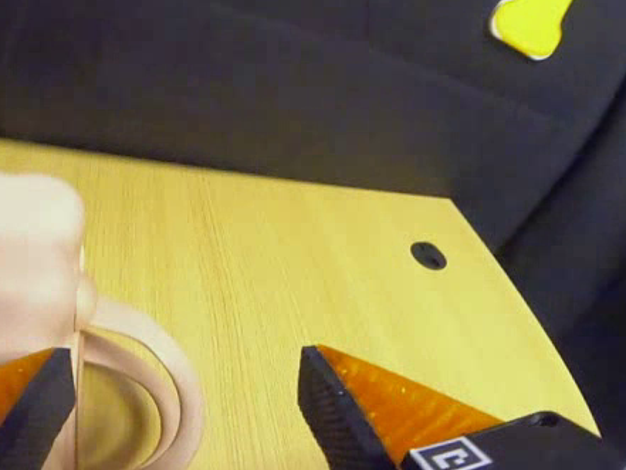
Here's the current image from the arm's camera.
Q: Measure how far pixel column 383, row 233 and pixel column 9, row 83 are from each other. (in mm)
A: 520 millimeters
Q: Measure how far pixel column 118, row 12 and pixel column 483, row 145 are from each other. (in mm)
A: 526 millimeters
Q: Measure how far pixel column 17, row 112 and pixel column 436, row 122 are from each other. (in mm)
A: 494 millimeters
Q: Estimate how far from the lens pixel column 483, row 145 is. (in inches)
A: 24.7 inches
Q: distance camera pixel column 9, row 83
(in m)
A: 0.333 meters
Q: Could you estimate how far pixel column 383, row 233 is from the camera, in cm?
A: 64.7 centimeters
